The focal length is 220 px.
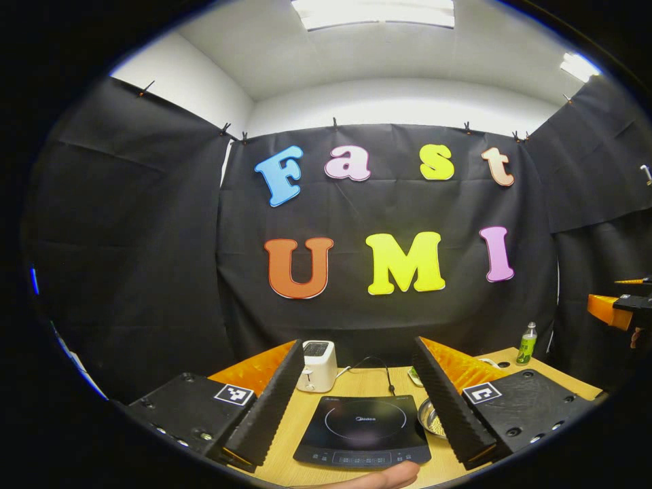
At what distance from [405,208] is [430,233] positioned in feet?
0.590

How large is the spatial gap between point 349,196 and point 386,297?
0.567m

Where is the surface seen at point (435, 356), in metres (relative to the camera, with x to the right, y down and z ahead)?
(0.065, 0.081, 0.106)

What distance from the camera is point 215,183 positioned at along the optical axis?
40.97 inches

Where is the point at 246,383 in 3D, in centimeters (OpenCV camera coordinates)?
(-4.5, 8.0, 8.6)

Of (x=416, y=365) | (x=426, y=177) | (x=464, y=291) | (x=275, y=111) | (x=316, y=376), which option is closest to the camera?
(x=416, y=365)

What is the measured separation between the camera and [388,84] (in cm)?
179.9

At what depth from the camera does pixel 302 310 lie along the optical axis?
92.9 cm

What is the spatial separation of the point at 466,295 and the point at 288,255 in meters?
0.837

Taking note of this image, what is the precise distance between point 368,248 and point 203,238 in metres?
0.784

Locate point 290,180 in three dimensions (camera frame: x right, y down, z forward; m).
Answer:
(-0.199, -0.386, 1.109)

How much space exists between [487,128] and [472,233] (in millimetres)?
1091

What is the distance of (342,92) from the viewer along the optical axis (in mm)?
1956

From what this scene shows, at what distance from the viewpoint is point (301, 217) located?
1.037m

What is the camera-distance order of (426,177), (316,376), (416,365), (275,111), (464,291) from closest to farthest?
1. (416,365)
2. (316,376)
3. (464,291)
4. (426,177)
5. (275,111)

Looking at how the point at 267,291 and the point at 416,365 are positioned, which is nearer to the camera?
the point at 416,365

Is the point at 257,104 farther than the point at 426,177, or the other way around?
the point at 257,104

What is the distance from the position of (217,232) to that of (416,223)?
99.4 centimetres

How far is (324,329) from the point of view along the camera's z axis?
90.1cm

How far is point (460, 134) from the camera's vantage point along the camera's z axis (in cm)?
103.7

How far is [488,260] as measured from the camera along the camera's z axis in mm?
805

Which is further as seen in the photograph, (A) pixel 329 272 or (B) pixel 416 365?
(A) pixel 329 272

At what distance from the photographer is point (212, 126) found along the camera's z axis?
1.028 m
